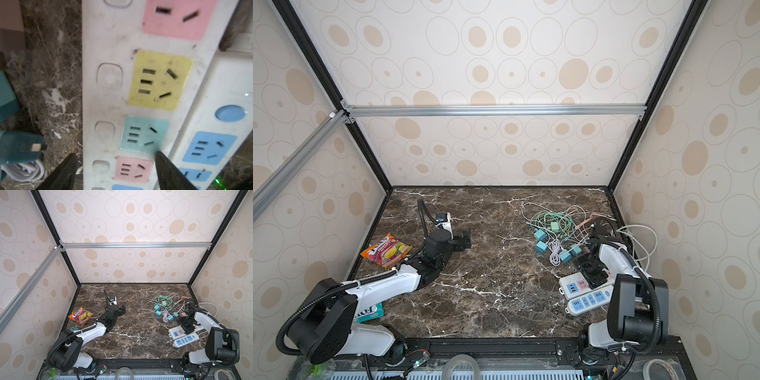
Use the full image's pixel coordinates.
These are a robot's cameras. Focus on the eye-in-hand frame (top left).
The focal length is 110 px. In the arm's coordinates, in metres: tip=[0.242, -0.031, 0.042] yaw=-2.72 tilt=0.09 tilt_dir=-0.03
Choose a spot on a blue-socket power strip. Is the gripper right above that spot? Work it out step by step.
Blue-socket power strip: pixel (238, 80)
Going straight down, the gripper lands at: (115, 155)
Gap right in the image ≈ 0.079 m
Gap up in the image ≈ 0.064 m
Image right, in the arm's axes = (cos(yaw), sin(yaw)) = (cos(-2.72), sin(-2.72)) = (-0.912, -0.409)
Image up, in the arm's axes = (-sin(yaw), cos(yaw)) = (0.409, -0.912)
Move = gap right * image right + gap up * image up = 0.079 * (-0.912, -0.409) + 0.064 * (0.409, -0.912) = (-0.046, -0.091) m
Goal = tip + move = (0.242, -0.031) + (-0.046, -0.091) = (0.196, -0.122) m
Length of the move = sqrt((-0.046)^2 + (-0.091)^2) = 0.102 m
Lined up (within 0.02 m)? 0.102 >= 0.02, so no
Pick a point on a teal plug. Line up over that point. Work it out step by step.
Teal plug: pixel (3, 147)
Going straight down, the gripper lands at: (115, 155)
Gap right in the image ≈ -0.101 m
Gap up in the image ≈ 0.005 m
Image right, in the arm's axes = (cos(yaw), sin(yaw)) = (cos(-2.72), sin(-2.72)) = (-0.912, -0.409)
Image up, in the arm's axes = (-sin(yaw), cos(yaw)) = (0.409, -0.912)
Move = gap right * image right + gap up * image up = -0.101 * (-0.912, -0.409) + 0.005 * (0.409, -0.912) = (0.094, 0.037) m
Goal = tip + move = (0.242, -0.031) + (0.094, 0.037) = (0.336, 0.006) m
Length of the move = sqrt(0.094^2 + 0.037^2) = 0.101 m
Lined up already (within 0.02 m)? 0.101 >= 0.02, so no
